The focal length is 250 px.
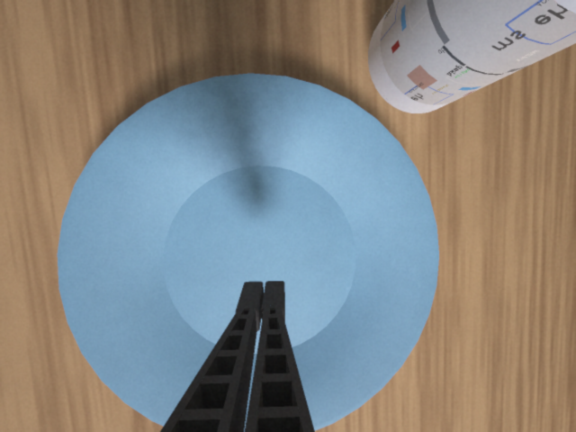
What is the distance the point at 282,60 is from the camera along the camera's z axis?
0.138m

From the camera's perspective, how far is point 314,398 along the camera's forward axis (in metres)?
0.143

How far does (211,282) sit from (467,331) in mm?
170

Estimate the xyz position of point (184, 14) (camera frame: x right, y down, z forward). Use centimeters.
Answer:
(-5.4, -10.6, 13.1)

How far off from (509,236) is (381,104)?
4.77 inches

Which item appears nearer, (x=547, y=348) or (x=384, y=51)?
(x=384, y=51)

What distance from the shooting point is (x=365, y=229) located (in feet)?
0.476

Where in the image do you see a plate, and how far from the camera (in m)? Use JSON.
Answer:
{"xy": [238, 219], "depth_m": 0.140}

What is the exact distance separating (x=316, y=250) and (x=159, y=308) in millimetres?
92

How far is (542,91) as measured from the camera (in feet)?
0.515

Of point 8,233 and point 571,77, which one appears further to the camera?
point 571,77

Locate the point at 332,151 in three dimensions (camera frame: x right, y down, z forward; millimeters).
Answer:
(24, -35, 135)

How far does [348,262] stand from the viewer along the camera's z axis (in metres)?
0.149

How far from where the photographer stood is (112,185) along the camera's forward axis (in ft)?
0.394

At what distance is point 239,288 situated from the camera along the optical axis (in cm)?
14.3

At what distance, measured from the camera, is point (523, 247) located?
16.5 centimetres
